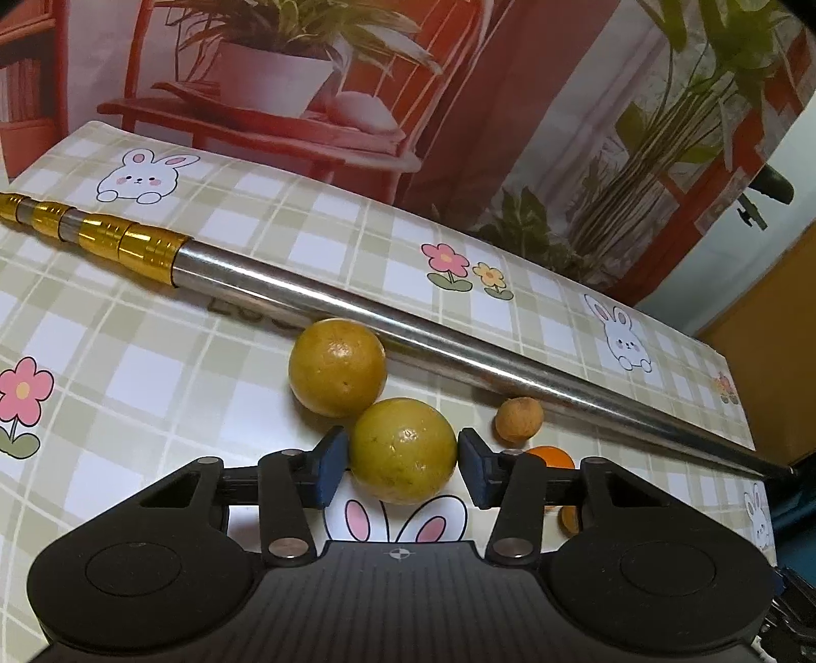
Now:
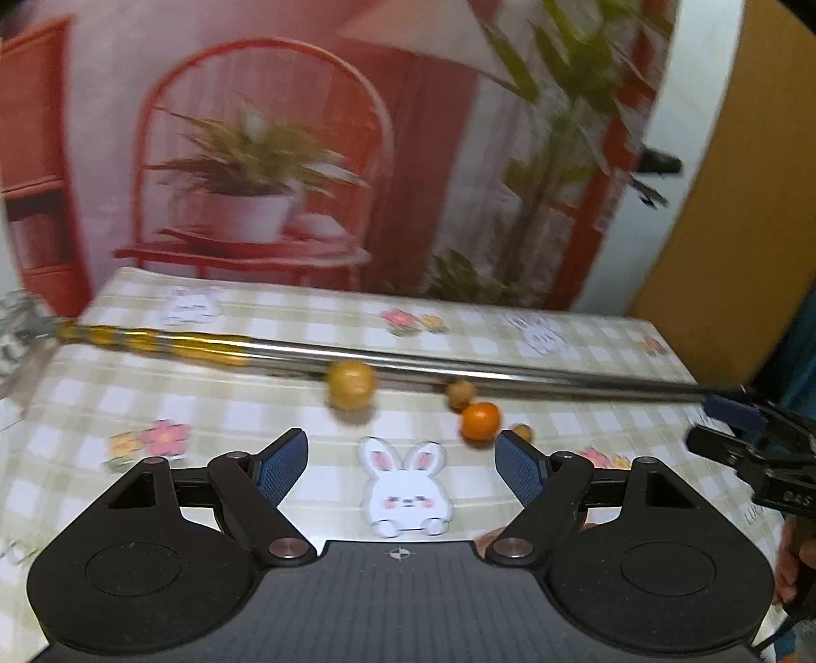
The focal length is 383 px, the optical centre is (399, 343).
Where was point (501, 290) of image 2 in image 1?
[569, 258]
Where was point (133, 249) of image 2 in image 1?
[121, 105]
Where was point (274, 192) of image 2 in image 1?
[312, 54]
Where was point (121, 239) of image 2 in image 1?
[109, 92]
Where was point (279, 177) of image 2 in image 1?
[324, 35]
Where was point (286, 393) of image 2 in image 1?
[225, 350]
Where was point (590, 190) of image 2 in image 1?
[704, 178]
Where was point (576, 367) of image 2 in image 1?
[659, 402]
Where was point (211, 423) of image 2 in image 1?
[93, 380]
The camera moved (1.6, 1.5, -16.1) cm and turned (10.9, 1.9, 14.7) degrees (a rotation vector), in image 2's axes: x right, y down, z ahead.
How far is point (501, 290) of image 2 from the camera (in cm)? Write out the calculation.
In image 1: (569, 258)
Lens distortion: too large to triangulate
Estimated depth: about 73.9 cm
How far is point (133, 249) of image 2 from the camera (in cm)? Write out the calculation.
In image 1: (121, 105)
Lens distortion: too large to triangulate
Estimated depth: about 51.0 cm
